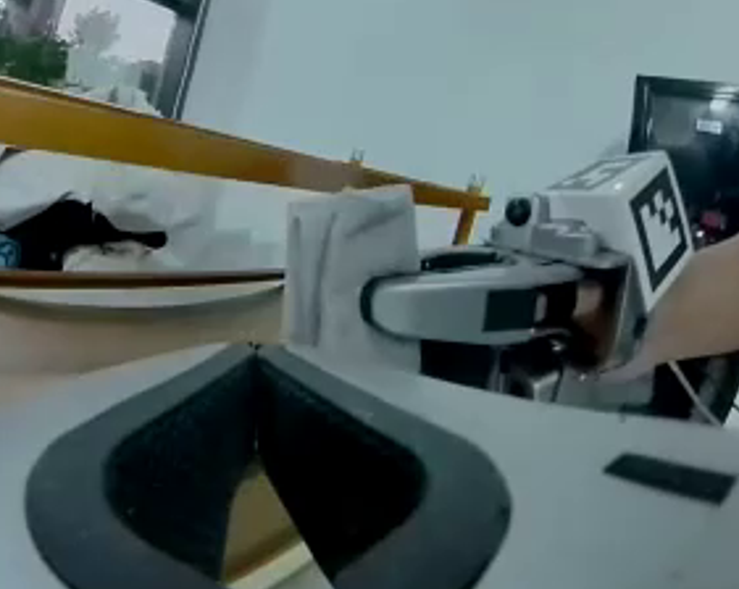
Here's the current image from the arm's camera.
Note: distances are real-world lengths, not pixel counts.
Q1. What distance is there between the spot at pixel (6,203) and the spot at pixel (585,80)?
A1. Straight line: 1586 mm.

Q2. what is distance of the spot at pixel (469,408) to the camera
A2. Its depth is about 87 mm.

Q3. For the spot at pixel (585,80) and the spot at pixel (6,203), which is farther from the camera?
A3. The spot at pixel (585,80) is further away.

